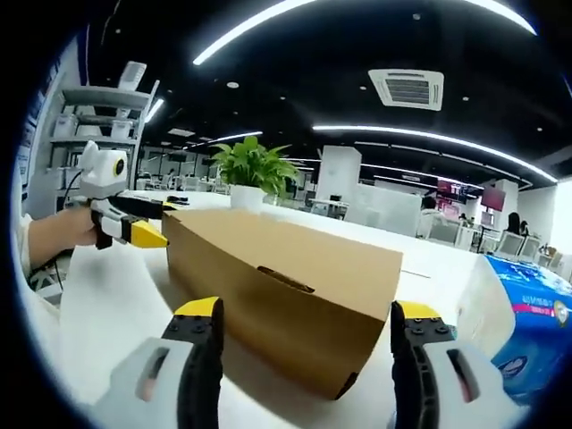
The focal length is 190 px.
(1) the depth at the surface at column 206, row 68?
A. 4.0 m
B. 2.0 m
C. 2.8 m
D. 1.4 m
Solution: B.
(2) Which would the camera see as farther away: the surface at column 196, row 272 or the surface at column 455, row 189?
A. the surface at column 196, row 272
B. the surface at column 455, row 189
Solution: B.
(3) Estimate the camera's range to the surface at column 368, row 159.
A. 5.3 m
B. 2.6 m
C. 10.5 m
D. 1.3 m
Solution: A.
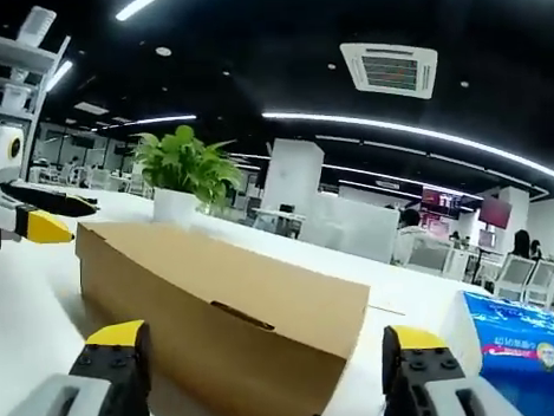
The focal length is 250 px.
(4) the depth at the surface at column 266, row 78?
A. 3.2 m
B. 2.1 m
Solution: A.
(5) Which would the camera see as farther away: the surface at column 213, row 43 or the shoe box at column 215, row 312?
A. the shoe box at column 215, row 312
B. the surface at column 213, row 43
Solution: B.
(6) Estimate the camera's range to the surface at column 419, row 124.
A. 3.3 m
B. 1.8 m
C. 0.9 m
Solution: A.
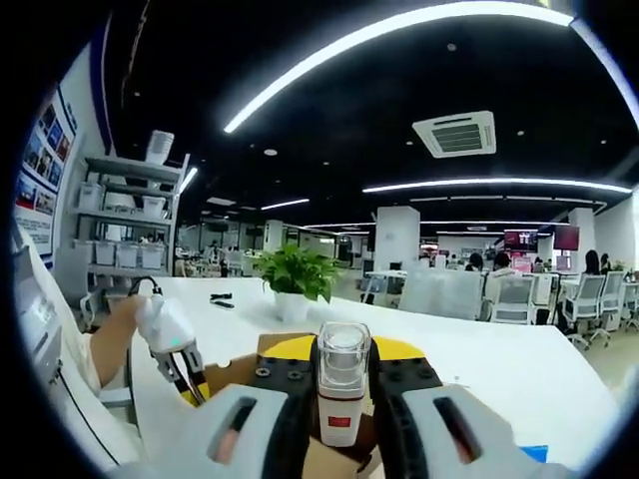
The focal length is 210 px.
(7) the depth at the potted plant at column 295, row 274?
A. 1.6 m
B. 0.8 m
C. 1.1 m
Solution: B.
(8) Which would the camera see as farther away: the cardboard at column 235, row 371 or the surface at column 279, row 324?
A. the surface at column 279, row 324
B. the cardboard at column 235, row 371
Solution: A.
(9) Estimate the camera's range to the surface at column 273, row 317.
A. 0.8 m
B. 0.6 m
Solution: A.
